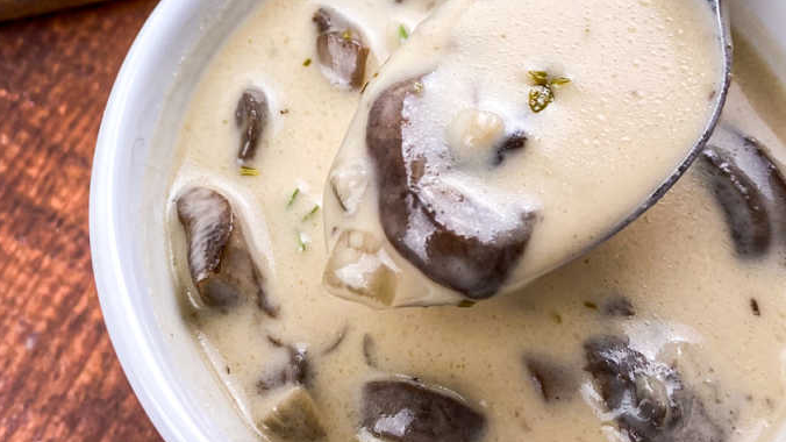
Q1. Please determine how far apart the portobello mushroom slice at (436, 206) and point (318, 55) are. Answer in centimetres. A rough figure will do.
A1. 4 centimetres

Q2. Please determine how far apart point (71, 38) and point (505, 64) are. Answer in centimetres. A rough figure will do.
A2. 10 centimetres

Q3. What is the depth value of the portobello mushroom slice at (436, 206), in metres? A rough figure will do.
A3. 0.24 metres

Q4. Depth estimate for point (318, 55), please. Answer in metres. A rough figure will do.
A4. 0.27 metres

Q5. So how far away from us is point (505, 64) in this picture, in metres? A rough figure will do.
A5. 0.25 metres

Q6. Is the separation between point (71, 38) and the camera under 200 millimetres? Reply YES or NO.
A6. NO

